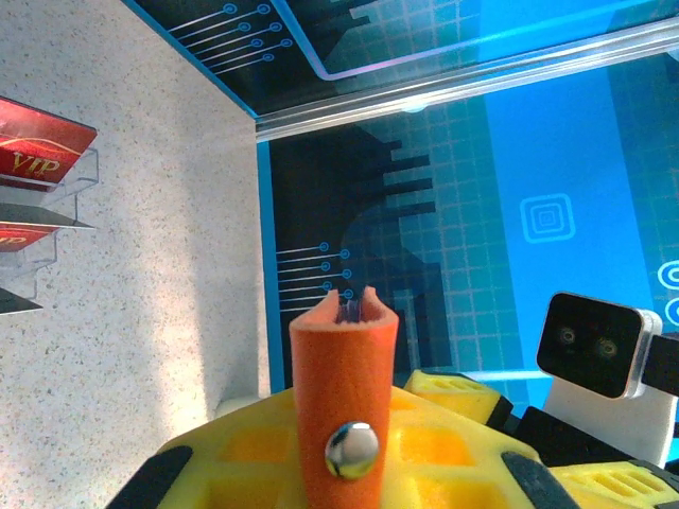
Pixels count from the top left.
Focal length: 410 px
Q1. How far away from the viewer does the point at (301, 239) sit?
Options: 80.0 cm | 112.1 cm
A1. 80.0 cm

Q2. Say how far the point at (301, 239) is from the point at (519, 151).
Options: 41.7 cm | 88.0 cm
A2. 41.7 cm

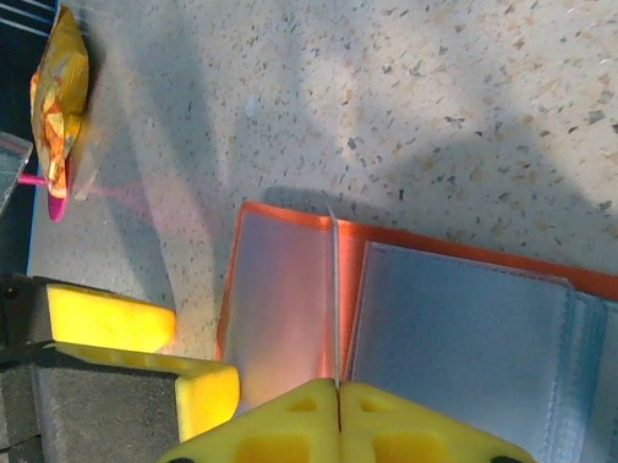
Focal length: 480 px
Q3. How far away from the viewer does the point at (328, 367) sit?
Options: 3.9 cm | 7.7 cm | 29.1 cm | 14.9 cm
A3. 14.9 cm

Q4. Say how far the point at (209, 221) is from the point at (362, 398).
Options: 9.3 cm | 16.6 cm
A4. 16.6 cm

